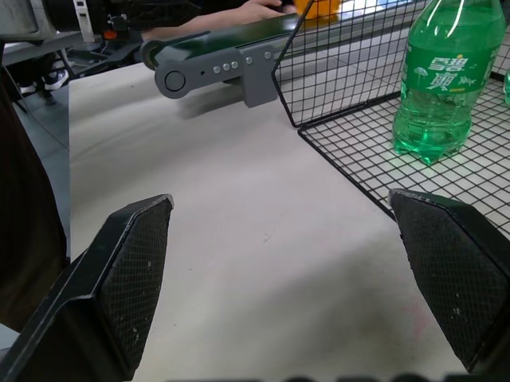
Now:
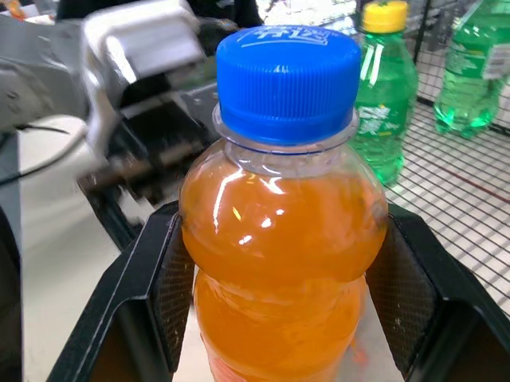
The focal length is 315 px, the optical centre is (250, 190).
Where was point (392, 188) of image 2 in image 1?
[453, 157]
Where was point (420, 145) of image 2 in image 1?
[486, 117]
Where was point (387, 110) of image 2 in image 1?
[465, 60]
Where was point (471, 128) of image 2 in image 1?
out of view
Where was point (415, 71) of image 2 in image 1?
[503, 19]
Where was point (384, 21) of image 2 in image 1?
out of view
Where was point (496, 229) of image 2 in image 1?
out of view
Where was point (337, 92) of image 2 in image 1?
out of view
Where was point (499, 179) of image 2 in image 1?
out of view
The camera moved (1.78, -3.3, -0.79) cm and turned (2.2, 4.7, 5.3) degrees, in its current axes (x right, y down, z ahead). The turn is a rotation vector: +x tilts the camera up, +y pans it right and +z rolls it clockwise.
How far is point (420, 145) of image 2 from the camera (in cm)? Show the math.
In image 1: (486, 117)
Lens distortion: small
Corrected for the turn = (486, 117) rotated by (-2.2, -4.7, -5.3) degrees = (440, 114)
Parallax in y = 114 − 145 = -31 px
Pixels from centre = 114 − 190 = -76 px
Depth = (focal length × move down − pixels from centre × move ahead) / parallax = (315 × (-3.3) − (-76) × (-0.79)) / (-31) = (-1039.5 − 60.04) / (-31) = -1099.54 / (-31) = 35.5 cm
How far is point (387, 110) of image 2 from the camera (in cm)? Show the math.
In image 1: (465, 60)
Lens distortion: small
Corrected for the turn = (465, 60) rotated by (-2.2, -4.7, -5.3) degrees = (415, 63)
Parallax in y = 63 − 110 = -47 px
Pixels from centre = 63 − 190 = -127 px
Depth = (focal length × move down − pixels from centre × move ahead) / parallax = (315 × (-3.3) − (-127) × (-0.79)) / (-47) = (-1039.5 − 100.33) / (-47) = -1139.83 / (-47) = 24.3 cm
